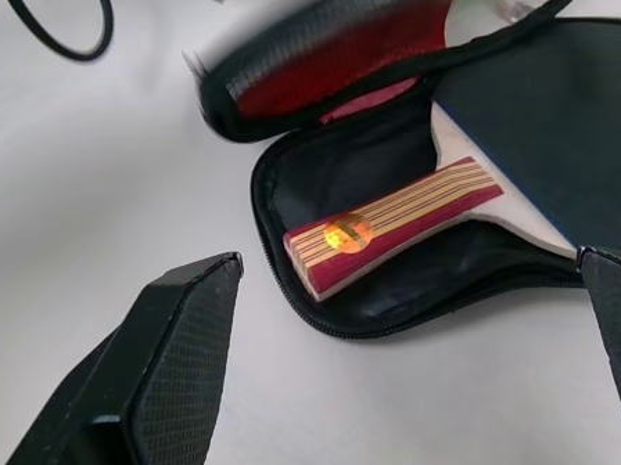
<question>depth from camera for the surface at <508, 223>
In metres, please. Digits only.</question>
<answer>0.222</answer>
<question>Can you tell how far the surface at <501, 240> is from the camera (metres)? Digits only.</question>
<answer>0.222</answer>
<question>Would the surface at <477, 298> be more than 0.09 m from the camera in this shot?</question>
<answer>Yep</answer>
